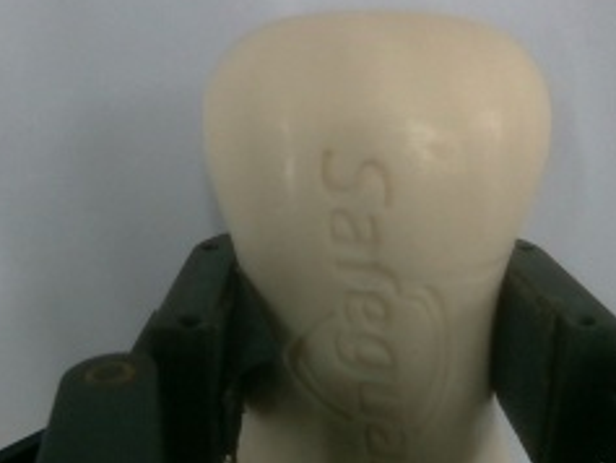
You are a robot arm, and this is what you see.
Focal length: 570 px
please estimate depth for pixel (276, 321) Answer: 83 millimetres
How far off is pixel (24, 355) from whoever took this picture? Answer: 128 millimetres
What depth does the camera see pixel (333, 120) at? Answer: 72 millimetres
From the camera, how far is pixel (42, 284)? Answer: 123 millimetres
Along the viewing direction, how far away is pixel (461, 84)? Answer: 75 millimetres
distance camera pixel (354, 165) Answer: 72 millimetres
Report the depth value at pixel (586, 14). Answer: 113 millimetres
